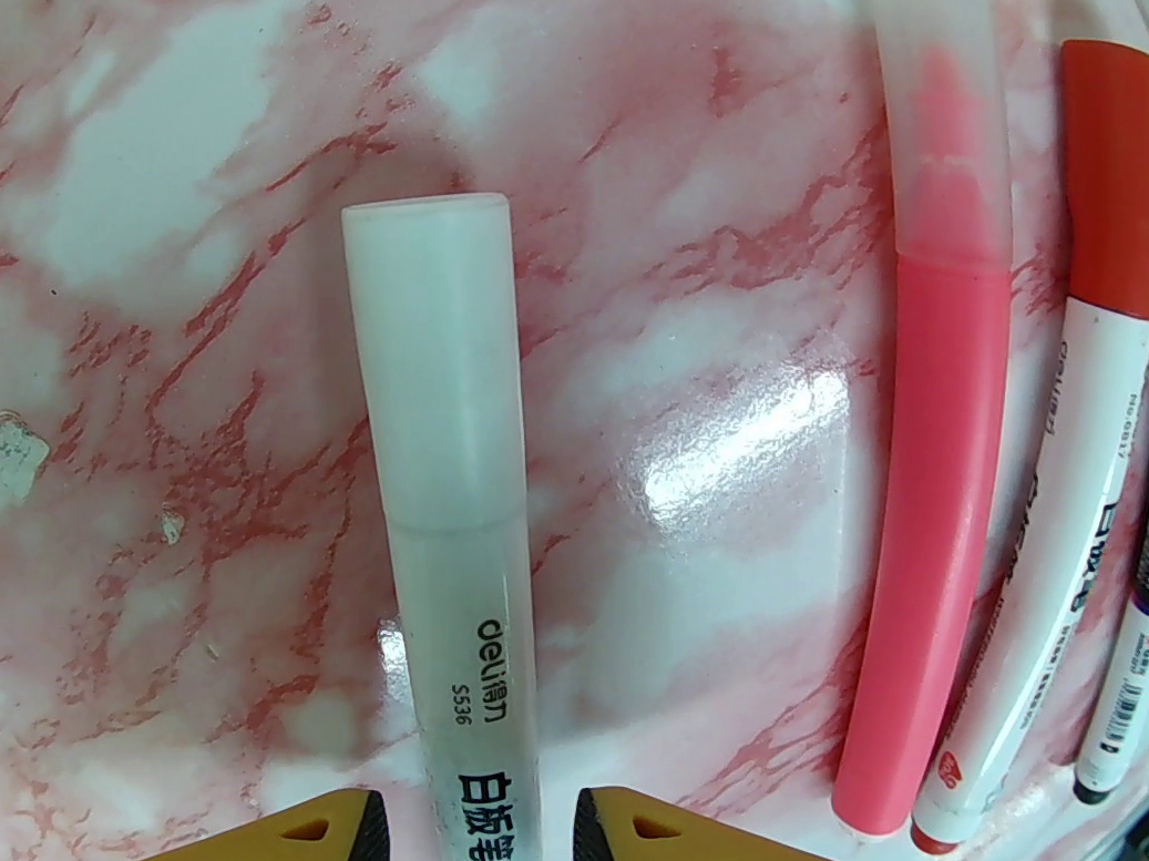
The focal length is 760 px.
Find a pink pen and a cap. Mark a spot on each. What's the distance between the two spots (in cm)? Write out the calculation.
Pink pen: pixel (929, 2), depth: about 6.0 cm
Cap: pixel (427, 262), depth: about 6.2 cm
Gap in the image plane: about 6.6 cm
Depth gap = 6.2 - 6.0 = 0.2 cm
Total distance = sqrt(gap in the image plane^2 + depth gap^2) = sqrt(6.6^2 + 0.2^2) = 6.6 cm
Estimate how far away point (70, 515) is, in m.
0.083
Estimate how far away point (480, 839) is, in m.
0.087
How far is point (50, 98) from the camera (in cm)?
6.5
